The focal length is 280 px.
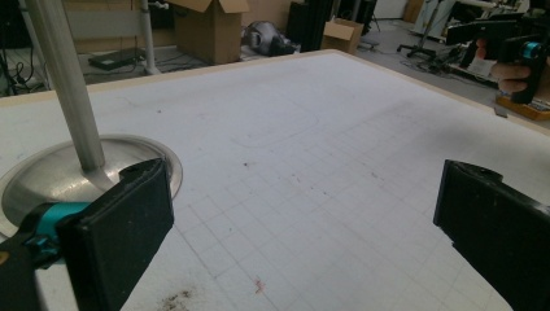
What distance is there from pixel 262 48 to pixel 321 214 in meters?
2.395

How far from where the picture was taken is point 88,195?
0.780 ft

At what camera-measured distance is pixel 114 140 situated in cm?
30.1

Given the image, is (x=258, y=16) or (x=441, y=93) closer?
(x=441, y=93)

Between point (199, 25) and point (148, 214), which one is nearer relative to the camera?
point (148, 214)

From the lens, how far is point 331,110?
44.9 cm

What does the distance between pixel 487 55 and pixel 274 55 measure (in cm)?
219.8

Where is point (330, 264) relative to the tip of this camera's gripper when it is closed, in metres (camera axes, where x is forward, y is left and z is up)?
(0.107, -0.033, -0.079)

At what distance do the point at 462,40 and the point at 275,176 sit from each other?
0.336m

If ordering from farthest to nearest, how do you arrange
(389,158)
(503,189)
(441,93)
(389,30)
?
(389,30) → (441,93) → (389,158) → (503,189)

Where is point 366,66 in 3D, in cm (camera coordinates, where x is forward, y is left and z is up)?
(68.0, -22.0, 21.5)

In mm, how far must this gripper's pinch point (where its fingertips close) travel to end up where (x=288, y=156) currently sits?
219

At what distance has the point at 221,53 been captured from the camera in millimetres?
2176

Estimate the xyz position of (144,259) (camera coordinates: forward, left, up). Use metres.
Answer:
(0.072, 0.034, -0.027)

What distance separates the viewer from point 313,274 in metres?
0.212

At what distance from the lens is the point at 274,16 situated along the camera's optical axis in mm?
2951

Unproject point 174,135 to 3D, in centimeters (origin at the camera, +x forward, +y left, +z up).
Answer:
(33.5, 12.0, 2.4)

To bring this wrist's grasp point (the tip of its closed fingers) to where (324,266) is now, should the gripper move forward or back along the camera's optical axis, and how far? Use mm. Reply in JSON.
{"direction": "forward", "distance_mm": 106}

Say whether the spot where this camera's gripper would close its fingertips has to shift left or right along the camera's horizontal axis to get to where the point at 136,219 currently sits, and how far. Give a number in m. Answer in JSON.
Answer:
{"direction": "left", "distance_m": 0.043}

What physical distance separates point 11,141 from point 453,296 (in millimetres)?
430

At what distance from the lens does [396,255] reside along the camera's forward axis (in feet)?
0.775

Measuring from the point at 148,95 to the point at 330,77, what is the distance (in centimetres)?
35.0

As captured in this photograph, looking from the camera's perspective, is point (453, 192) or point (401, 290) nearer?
point (453, 192)

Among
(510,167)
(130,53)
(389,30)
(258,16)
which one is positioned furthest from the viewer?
(389,30)

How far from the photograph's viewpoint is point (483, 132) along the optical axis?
46.5 centimetres

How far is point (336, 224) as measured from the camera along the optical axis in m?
0.255

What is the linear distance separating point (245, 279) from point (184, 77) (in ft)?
1.242
